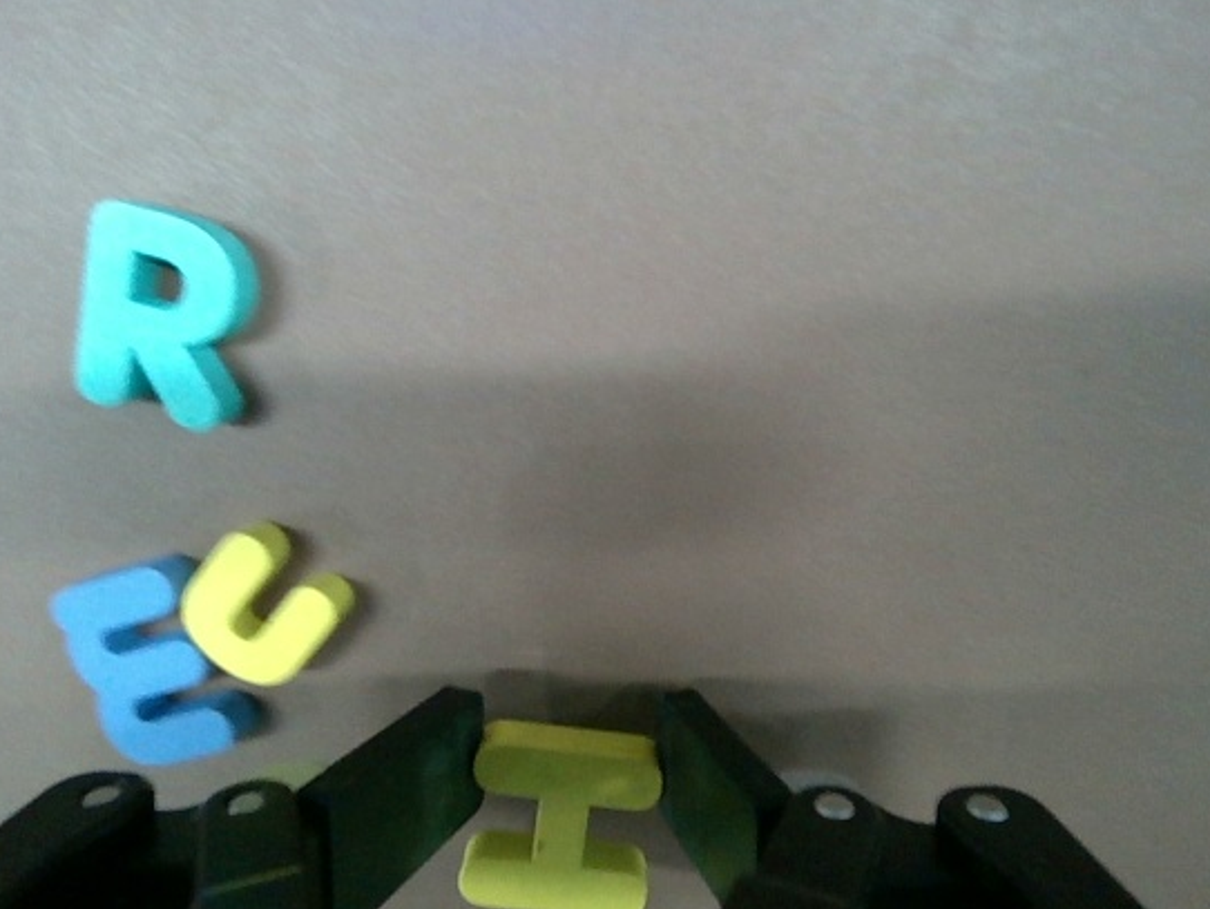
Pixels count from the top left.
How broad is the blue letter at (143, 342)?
It measures about 2.6 cm.
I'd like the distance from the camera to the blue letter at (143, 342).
13.9 cm or so.
